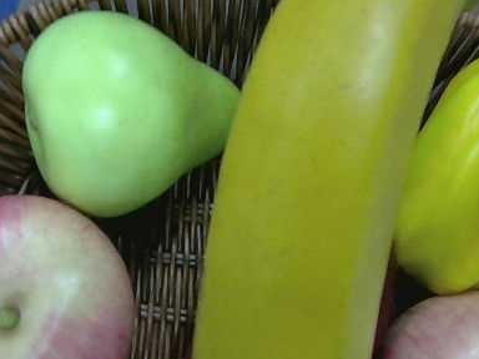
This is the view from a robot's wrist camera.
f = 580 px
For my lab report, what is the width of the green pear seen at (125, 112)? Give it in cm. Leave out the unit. 6.9
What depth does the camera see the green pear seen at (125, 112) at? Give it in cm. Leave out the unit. 18.6
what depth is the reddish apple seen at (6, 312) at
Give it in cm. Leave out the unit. 17.2
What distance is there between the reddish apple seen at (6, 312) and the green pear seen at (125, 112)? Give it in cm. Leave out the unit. 7.0
